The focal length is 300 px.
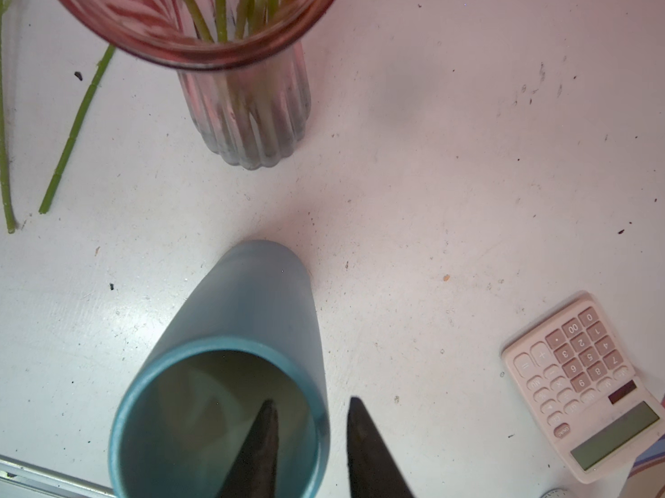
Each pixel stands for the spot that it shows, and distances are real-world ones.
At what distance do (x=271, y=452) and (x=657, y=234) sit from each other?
1.623 ft

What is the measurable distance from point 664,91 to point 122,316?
2.035 feet

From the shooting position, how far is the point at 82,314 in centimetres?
28.0

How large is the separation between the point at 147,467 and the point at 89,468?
0.295 metres

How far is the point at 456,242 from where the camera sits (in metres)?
0.338

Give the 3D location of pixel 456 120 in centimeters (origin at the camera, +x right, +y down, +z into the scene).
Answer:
(12.7, -12.5, 32.4)

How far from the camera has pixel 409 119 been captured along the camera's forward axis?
31.6 cm

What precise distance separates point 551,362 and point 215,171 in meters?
0.403

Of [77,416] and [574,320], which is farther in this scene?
[574,320]

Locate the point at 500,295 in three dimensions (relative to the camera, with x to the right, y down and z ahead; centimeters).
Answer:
(18.4, 4.8, 35.3)

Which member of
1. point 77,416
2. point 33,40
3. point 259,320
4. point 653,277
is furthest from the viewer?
point 653,277

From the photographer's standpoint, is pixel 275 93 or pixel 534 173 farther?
pixel 534 173

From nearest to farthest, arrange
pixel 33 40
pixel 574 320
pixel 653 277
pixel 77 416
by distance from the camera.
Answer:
pixel 33 40 → pixel 77 416 → pixel 574 320 → pixel 653 277

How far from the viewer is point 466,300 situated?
34.7 cm

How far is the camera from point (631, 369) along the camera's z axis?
0.361 metres

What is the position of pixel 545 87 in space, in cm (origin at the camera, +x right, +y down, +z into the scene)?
(22.4, -16.1, 33.8)

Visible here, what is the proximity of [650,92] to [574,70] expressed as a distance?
94mm

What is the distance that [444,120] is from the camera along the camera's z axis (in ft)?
1.058

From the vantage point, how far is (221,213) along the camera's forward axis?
0.293 m

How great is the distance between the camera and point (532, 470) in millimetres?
383

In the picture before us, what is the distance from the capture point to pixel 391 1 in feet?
0.989

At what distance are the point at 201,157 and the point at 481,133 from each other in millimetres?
289

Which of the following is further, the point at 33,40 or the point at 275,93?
the point at 33,40
